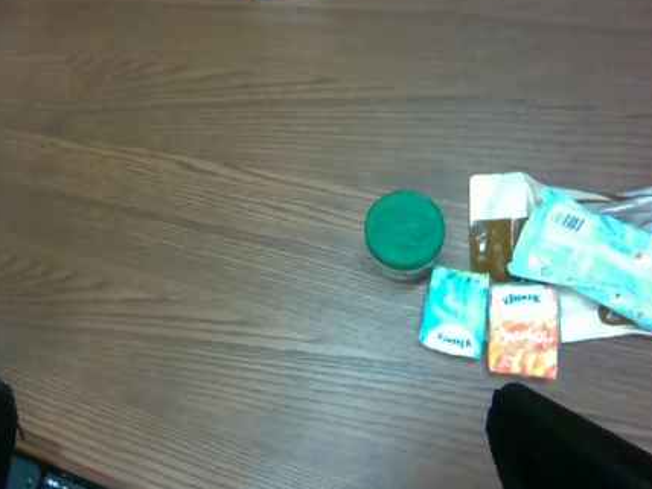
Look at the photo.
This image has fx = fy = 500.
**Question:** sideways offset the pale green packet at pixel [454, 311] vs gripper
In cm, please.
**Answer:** 17.2 centimetres right.

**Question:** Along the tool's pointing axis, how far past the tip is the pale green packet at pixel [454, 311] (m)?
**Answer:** Around 0.291 metres.

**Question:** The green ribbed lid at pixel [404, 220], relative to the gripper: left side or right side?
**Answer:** Right.

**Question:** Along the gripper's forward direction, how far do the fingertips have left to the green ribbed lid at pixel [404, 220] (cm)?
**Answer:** Around 30.7 centimetres.

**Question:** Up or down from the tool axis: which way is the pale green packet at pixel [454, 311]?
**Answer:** Down.

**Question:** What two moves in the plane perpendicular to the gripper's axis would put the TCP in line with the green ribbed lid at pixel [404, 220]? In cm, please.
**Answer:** 12.2 centimetres right, 9.7 centimetres down.

